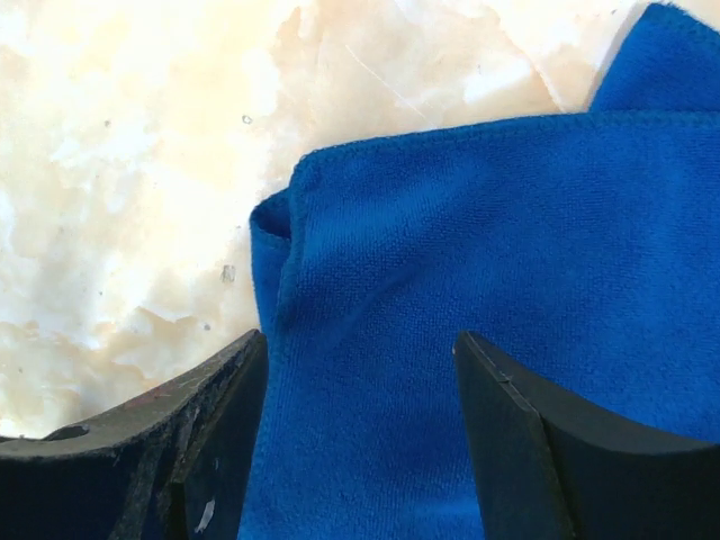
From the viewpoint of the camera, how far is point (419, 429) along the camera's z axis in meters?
0.18

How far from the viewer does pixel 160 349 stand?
209mm

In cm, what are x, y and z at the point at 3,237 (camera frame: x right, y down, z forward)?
(-16.1, -1.4, 22.3)

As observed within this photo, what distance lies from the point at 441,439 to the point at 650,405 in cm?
7.4

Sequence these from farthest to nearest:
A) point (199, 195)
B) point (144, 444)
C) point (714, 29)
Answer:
point (199, 195) > point (714, 29) > point (144, 444)

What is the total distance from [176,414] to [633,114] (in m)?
0.16

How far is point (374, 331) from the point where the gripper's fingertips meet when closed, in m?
0.03

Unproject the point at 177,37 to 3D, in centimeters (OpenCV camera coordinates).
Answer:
(-7.3, -9.3, 19.7)

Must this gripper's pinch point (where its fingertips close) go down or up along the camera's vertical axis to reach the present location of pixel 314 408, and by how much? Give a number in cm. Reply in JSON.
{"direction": "down", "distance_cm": 3.0}

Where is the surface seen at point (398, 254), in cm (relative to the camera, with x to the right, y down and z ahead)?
(1.4, -0.5, 17.5)

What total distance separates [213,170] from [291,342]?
3.03 inches

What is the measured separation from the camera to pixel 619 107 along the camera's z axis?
0.530ft

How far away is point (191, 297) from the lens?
8.04 inches

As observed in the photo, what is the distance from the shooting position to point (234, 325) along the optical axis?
20.1cm

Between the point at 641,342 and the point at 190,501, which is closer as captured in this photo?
the point at 190,501

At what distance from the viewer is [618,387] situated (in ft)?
0.54

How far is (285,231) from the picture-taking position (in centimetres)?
19.0

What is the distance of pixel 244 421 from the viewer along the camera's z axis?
0.395 ft

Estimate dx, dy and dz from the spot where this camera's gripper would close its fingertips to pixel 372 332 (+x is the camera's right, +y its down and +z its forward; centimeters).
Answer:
(0.3, 0.2, 3.1)

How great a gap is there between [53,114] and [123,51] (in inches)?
1.68

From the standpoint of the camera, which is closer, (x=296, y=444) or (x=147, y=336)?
(x=296, y=444)

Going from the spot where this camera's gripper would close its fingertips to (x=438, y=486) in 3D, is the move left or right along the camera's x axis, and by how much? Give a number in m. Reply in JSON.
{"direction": "right", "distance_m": 0.027}

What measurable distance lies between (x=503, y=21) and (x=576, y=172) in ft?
0.19

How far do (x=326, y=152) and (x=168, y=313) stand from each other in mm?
96

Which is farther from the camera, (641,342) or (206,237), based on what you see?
(206,237)

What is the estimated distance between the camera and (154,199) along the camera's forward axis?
0.20m

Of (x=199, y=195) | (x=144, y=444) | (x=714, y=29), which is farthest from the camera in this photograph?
(x=199, y=195)
